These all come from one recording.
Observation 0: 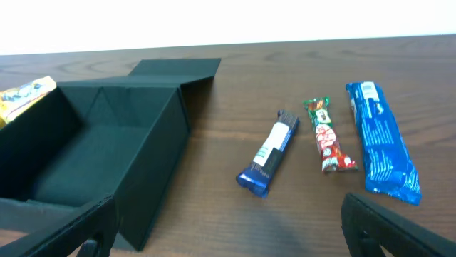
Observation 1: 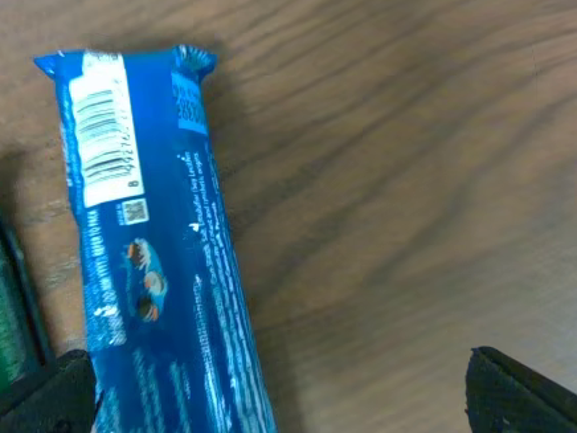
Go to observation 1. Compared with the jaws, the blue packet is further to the left in the image.
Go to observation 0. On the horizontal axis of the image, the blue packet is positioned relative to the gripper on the right.
